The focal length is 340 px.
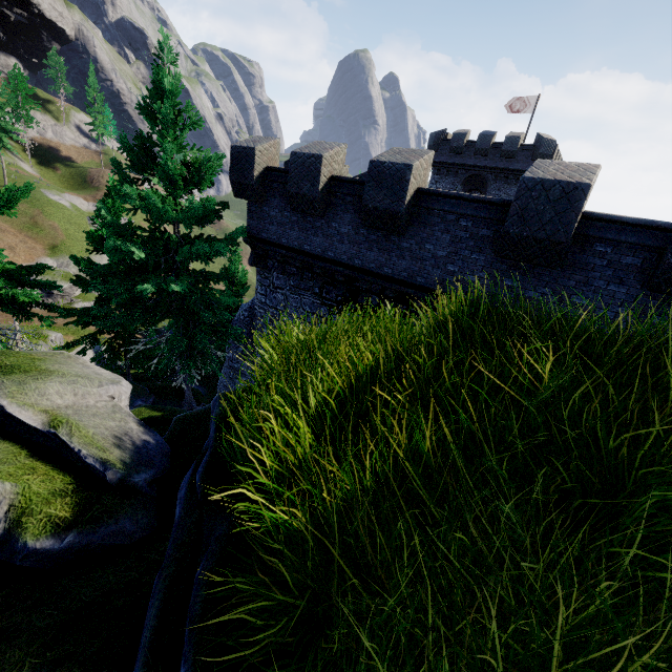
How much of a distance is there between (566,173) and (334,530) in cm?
875

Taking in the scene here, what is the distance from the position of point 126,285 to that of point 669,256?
14038mm

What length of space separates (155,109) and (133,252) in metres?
4.28

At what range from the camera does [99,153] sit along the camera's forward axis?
225 ft

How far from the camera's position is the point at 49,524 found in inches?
120

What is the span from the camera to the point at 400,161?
29.5ft

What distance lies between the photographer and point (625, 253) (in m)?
7.16

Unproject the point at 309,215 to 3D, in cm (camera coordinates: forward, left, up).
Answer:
(1166, 93, 417)

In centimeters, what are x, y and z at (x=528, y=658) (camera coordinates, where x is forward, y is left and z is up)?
(116, -67, -112)

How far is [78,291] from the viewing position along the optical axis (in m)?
36.3

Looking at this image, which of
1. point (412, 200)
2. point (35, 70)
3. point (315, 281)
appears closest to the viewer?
point (412, 200)

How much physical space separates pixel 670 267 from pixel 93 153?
8995cm

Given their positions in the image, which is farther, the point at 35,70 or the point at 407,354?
the point at 35,70

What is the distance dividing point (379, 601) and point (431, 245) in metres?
9.06

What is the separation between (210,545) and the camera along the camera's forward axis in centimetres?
241

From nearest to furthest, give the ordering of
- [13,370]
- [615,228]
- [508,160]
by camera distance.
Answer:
[13,370] < [615,228] < [508,160]

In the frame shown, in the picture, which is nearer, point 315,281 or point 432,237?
point 432,237

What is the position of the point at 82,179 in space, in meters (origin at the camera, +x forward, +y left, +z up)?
(60.50, 45.66, 28.26)

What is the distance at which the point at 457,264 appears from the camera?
30.2 ft

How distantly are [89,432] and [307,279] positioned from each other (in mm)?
9971

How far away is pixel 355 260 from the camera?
1104 centimetres

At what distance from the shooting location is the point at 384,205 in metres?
9.44

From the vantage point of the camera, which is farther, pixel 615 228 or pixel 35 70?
pixel 35 70
